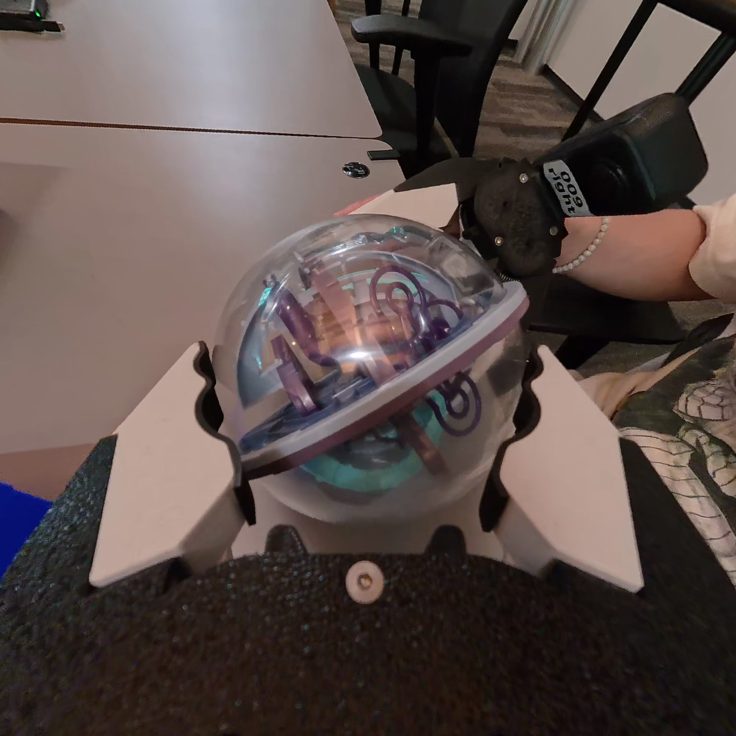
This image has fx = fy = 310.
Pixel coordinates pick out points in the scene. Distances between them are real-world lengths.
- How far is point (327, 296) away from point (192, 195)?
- ~33.2 cm
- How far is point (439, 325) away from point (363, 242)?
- ~4.8 cm
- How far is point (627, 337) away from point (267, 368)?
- ~44.4 cm
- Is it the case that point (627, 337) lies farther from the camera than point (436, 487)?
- yes
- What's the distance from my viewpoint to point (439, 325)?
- ~11.0 cm
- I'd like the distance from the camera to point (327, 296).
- ~11.4 cm
